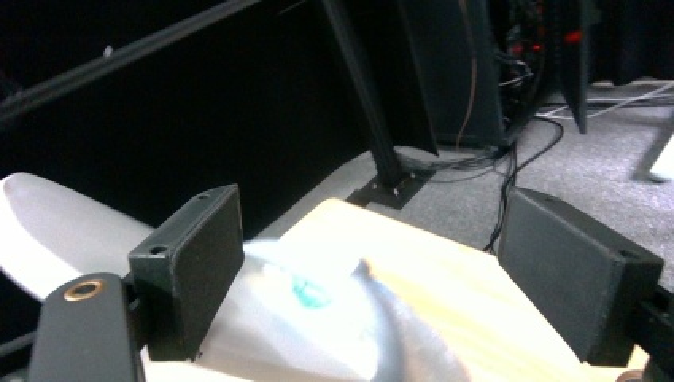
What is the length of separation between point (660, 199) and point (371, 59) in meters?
1.136

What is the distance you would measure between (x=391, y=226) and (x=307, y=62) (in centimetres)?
101.6

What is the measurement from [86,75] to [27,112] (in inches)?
6.53

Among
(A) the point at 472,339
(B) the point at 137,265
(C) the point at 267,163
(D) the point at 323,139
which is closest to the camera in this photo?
(B) the point at 137,265

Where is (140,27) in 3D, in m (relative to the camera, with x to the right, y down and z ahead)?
(-0.579, -0.481, 1.014)

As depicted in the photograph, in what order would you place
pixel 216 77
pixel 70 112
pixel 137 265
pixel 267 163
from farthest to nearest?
pixel 267 163 > pixel 216 77 > pixel 70 112 > pixel 137 265

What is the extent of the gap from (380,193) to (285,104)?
659 millimetres

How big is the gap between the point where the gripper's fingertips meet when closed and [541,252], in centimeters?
5.1

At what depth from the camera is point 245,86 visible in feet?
4.108

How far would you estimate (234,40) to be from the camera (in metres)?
1.194

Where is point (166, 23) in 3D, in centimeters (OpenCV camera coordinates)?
(-52.5, -51.6, 105.7)

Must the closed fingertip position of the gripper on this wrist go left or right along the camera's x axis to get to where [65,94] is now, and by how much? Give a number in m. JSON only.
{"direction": "left", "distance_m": 0.732}

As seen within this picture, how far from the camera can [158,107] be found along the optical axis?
3.508 ft

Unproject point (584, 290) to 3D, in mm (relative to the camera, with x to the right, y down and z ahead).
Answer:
(51, 21, 71)

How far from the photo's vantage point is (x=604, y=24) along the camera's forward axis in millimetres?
1588

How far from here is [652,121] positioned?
1.449 meters

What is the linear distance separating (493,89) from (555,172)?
429 mm

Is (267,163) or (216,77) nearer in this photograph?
(216,77)

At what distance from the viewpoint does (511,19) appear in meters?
1.692

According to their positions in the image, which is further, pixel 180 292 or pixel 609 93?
pixel 609 93

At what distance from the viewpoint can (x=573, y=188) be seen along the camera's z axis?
4.335ft

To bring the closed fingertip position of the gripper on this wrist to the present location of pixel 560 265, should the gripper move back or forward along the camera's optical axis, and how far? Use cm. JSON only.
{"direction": "back", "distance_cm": 3.6}

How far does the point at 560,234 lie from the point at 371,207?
5.208 feet

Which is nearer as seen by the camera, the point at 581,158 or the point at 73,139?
the point at 73,139

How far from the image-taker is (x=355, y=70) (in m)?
1.422

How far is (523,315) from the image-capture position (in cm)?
38.7

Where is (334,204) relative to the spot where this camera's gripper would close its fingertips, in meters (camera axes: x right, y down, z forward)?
(-0.013, 0.022, 0.604)
